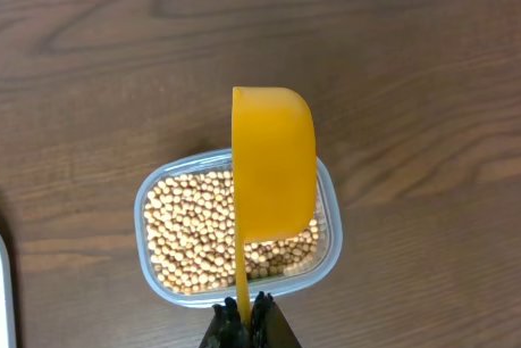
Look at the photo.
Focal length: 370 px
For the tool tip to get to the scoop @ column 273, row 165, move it 0.4 in to the right, 1.4 in up and 1.1 in forward.
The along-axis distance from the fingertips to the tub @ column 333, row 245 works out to 6.7 in.
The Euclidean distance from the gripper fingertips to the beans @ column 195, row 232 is 8.2 in.
